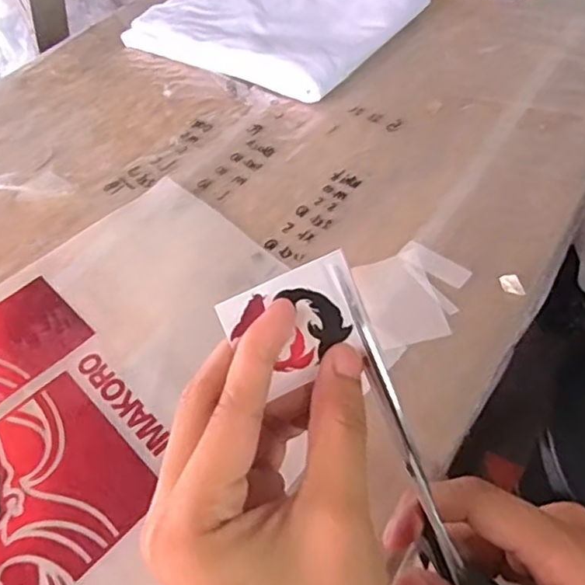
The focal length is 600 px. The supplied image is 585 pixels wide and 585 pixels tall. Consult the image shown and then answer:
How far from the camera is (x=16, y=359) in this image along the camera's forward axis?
396 mm

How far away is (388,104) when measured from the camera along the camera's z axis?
532 millimetres

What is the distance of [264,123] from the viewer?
0.529 metres

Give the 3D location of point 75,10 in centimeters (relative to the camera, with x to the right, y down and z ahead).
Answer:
(-47.1, -61.2, 124.8)

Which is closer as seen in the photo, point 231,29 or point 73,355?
point 73,355

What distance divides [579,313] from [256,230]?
93.7cm

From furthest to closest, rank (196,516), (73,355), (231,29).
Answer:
(231,29), (73,355), (196,516)

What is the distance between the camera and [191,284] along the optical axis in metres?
0.424

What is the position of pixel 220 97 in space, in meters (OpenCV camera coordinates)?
(-0.069, -0.186, 0.556)

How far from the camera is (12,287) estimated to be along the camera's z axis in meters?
0.435

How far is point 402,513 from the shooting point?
0.853 ft

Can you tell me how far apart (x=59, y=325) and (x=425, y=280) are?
0.249 metres

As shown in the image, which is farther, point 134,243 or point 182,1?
point 182,1

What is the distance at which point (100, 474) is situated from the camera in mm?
346

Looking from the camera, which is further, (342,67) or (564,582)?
(342,67)

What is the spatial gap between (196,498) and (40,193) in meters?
0.374

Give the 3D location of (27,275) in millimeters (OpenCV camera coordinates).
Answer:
(-194, -13, 440)

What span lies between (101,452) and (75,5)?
47.11 inches

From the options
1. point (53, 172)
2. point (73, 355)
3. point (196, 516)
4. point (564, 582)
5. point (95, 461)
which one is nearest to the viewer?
point (196, 516)

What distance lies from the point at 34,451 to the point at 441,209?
0.317 metres

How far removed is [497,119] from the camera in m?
0.510

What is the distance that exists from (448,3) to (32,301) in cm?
53.4

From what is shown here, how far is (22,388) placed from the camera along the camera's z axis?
0.383 metres
